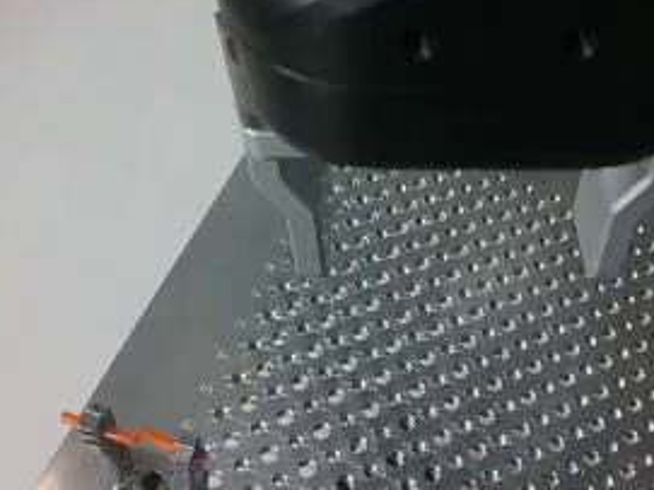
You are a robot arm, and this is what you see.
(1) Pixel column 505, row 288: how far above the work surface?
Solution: ~0.0 centimetres
